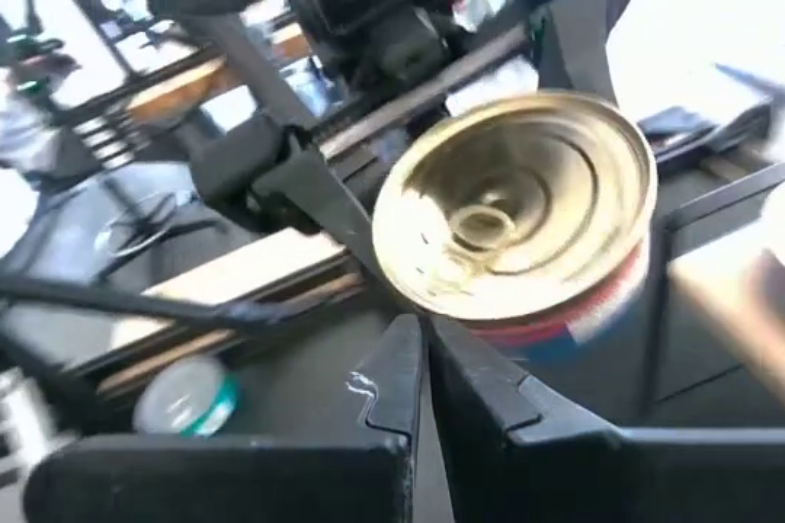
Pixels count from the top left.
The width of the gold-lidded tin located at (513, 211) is 8.9 cm.
